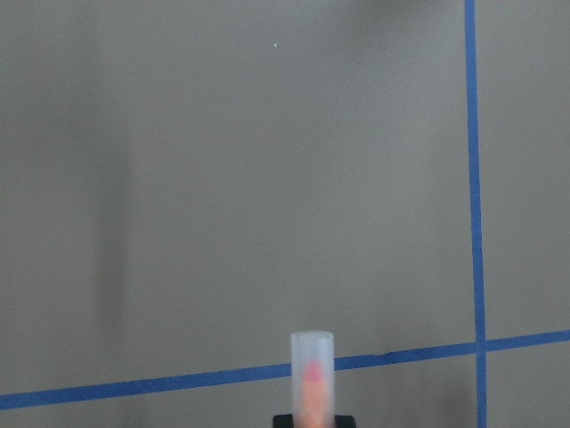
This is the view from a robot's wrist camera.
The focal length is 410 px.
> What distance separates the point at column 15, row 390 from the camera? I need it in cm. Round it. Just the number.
27
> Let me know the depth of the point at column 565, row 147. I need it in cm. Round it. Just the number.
37
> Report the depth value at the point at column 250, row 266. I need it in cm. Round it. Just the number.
31
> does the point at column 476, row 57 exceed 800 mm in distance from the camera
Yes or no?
no
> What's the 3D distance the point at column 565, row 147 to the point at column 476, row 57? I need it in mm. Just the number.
119
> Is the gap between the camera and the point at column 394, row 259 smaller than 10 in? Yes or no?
no
